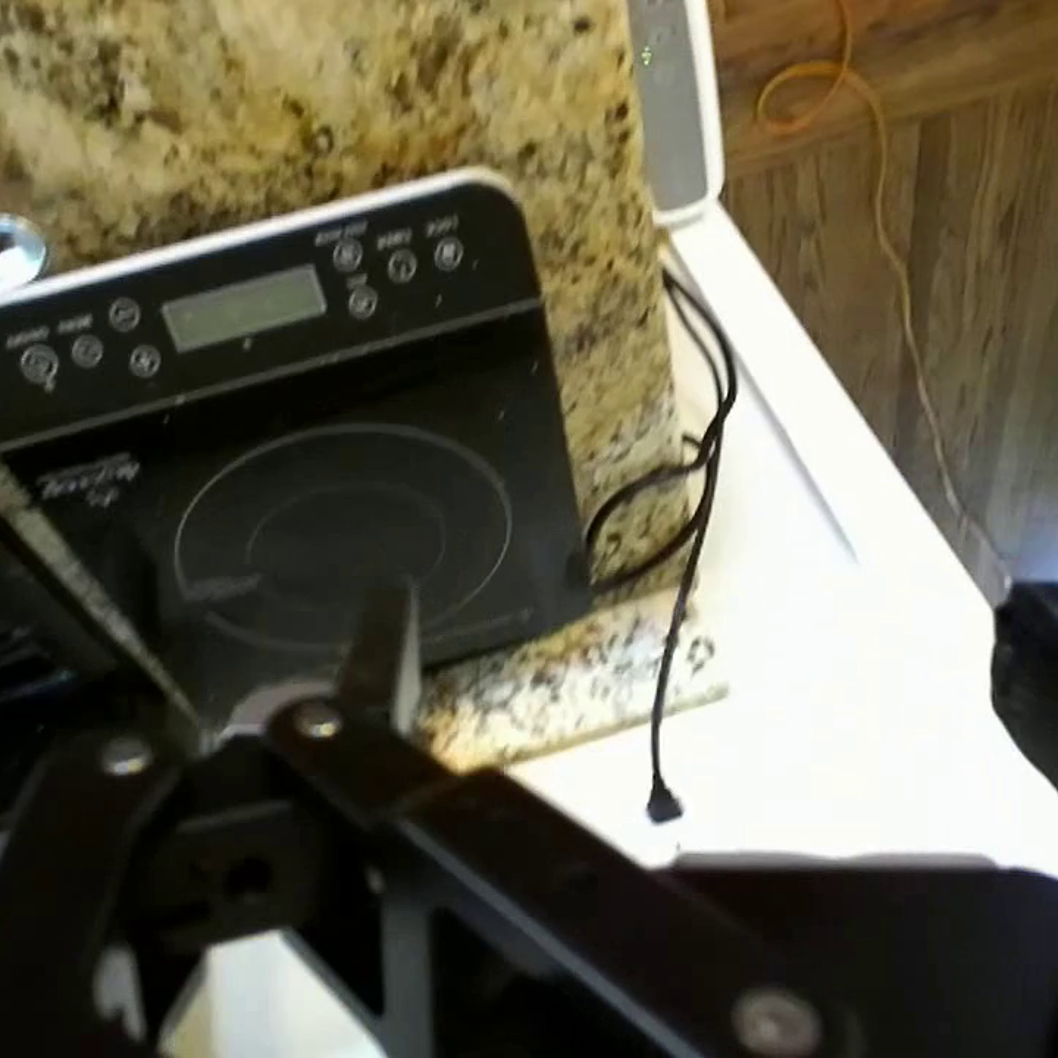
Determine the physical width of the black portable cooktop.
The black portable cooktop has a width of 285 millimetres.
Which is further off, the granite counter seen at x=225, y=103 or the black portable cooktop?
Of the pair the granite counter and the black portable cooktop, the one farther out is the black portable cooktop.
